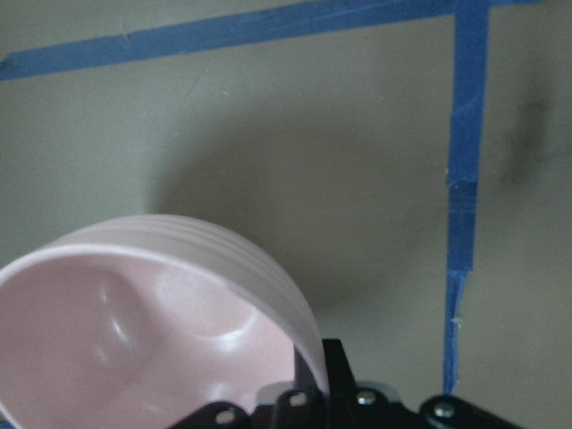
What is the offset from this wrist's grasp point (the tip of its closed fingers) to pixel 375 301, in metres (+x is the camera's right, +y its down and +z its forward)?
(0.027, -0.020, 0.024)

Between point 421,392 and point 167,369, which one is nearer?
point 167,369

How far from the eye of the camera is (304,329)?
127 mm

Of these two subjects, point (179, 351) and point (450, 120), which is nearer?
point (450, 120)

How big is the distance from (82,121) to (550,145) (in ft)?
0.58

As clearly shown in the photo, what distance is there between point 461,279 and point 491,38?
92 mm

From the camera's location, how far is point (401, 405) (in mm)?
115

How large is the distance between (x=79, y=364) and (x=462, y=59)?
0.592 feet

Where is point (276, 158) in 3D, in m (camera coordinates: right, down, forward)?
(-0.004, -0.023, 0.162)

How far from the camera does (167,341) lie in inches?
7.35

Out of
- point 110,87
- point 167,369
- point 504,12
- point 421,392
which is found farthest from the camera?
point 421,392

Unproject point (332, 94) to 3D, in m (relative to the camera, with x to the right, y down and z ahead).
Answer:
(0.016, -0.043, 0.147)

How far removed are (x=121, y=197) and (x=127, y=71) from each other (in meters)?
0.06

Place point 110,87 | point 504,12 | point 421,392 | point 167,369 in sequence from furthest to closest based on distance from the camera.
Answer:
point 421,392 → point 167,369 → point 110,87 → point 504,12

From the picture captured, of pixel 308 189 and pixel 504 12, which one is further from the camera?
pixel 308 189

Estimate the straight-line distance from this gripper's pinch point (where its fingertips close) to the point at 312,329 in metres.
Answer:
0.03

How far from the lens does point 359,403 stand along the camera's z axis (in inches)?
4.35

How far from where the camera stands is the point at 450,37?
0.430 ft

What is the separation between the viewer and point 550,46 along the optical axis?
12.7 centimetres

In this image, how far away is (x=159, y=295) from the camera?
183mm

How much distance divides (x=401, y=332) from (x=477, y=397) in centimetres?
5.3

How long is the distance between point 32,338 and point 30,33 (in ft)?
0.38

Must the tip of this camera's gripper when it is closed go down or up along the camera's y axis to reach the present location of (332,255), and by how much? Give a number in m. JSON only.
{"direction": "up", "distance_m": 0.041}

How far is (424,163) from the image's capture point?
15.2 cm

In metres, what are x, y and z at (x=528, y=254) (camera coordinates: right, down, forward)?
(0.093, 0.015, 0.160)

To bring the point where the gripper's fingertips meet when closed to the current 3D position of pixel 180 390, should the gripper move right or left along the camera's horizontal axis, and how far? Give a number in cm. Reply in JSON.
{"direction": "left", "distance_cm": 5.9}

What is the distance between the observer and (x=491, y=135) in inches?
5.61
